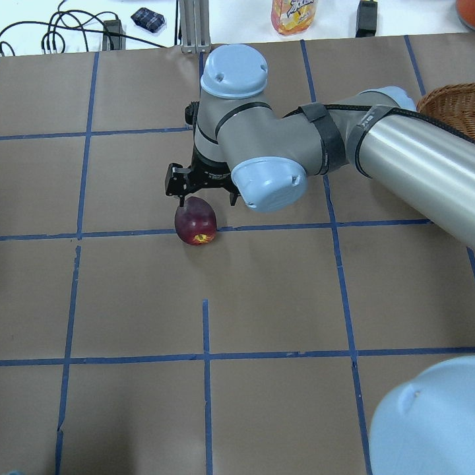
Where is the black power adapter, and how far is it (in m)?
(367, 12), 1.166 m
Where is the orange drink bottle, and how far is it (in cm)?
(287, 17), 114.6 cm
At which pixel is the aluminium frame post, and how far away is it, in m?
(194, 14), 0.977 m
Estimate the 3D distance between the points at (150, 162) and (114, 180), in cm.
8.2
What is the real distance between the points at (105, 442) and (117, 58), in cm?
82.5
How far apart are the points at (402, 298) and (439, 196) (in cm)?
46.5
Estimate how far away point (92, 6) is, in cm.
128.0
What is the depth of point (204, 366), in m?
0.78
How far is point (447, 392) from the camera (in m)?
0.21
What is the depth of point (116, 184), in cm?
94.0
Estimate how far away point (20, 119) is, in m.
1.02
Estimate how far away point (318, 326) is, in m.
0.80
